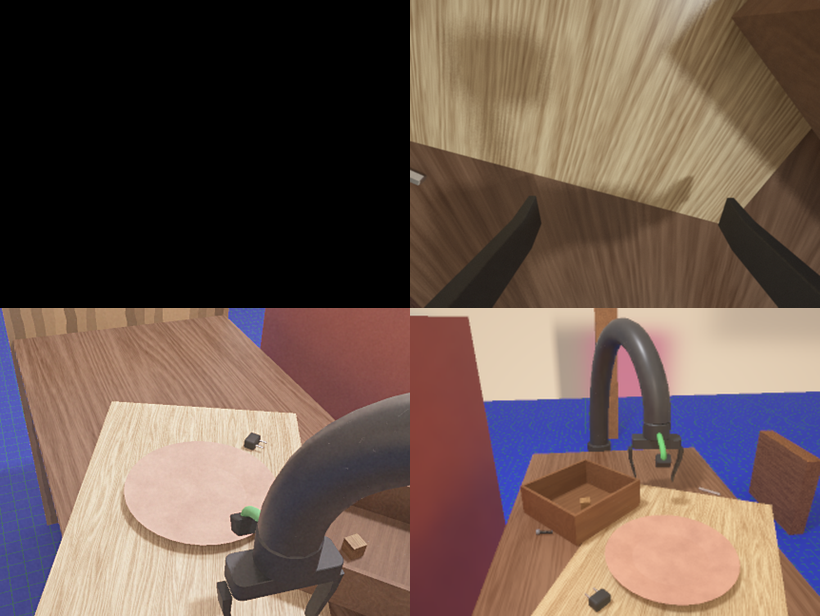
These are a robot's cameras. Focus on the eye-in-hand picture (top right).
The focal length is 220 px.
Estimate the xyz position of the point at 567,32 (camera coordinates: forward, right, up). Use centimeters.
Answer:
(10.3, -2.2, 5.7)

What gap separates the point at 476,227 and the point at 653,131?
0.150m

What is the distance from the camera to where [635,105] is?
121 millimetres

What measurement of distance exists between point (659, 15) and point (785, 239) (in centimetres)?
19.3

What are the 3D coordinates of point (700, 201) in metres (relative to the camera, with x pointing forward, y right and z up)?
(0.155, 0.060, -0.033)

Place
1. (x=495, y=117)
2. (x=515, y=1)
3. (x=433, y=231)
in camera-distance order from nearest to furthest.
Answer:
(x=515, y=1) < (x=495, y=117) < (x=433, y=231)

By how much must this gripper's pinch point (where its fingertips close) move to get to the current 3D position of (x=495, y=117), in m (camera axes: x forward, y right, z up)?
(0.002, -0.076, 0.052)

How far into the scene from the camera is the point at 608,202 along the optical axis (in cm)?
15.6

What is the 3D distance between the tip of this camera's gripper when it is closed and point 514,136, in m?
0.080

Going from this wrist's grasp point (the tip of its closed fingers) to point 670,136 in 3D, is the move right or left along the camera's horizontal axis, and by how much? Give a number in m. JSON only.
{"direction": "right", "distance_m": 0.024}

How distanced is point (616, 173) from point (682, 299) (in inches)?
6.60

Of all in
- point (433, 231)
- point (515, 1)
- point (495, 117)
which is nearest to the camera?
point (515, 1)

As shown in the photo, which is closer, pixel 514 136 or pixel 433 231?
pixel 514 136

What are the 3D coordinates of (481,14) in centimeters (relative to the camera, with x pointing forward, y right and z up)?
(9.9, -6.0, 6.3)

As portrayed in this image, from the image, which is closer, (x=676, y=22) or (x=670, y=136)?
(x=676, y=22)

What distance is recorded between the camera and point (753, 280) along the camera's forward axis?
206 millimetres

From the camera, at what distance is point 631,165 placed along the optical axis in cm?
14.0

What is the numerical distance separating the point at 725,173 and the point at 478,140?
0.155 metres

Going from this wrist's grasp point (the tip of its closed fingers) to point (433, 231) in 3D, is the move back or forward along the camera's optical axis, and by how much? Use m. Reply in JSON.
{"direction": "forward", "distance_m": 0.048}

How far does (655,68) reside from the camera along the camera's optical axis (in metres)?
0.111

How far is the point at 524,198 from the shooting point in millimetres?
154

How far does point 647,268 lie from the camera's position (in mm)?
195

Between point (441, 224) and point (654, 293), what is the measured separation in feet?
0.638

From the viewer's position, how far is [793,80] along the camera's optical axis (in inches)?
3.97

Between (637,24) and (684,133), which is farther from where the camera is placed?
(684,133)

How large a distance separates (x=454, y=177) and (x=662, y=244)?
159 mm

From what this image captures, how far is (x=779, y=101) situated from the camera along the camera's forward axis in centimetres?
12.1
